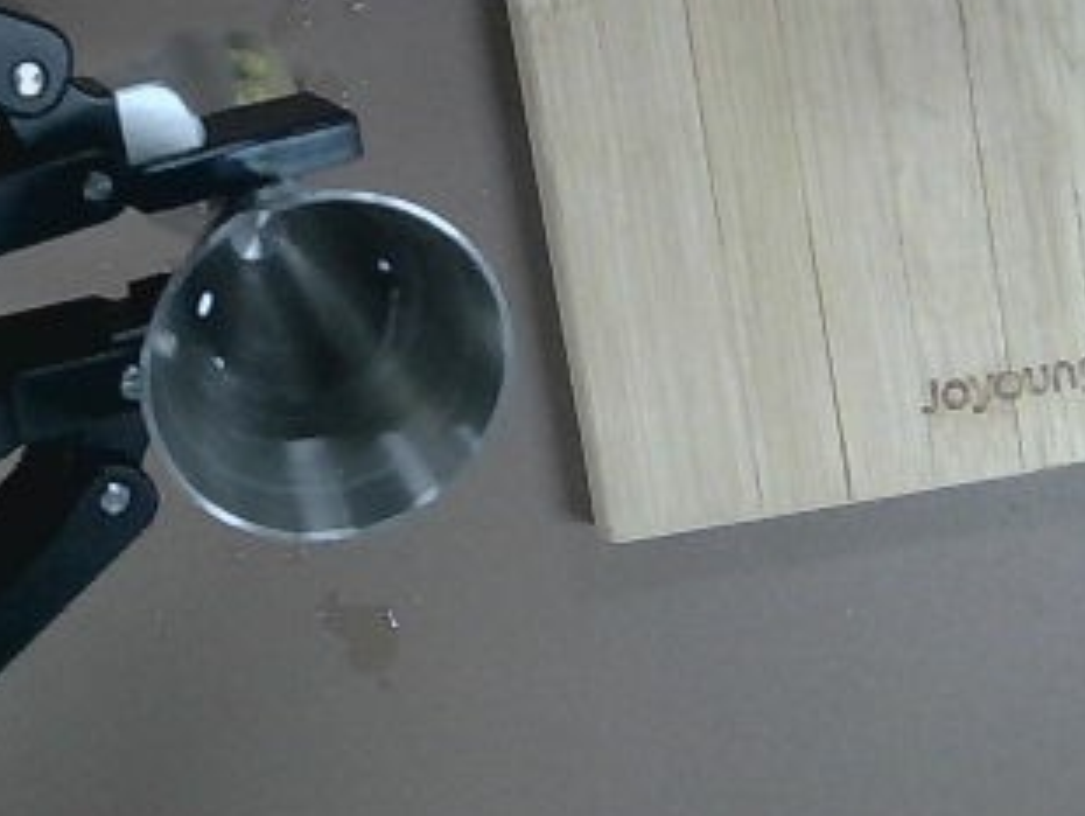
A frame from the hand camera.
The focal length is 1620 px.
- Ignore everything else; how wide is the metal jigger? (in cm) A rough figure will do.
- My estimate is 5 centimeters.
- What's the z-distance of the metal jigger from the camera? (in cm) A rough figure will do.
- The camera is 22 centimeters from the metal jigger.
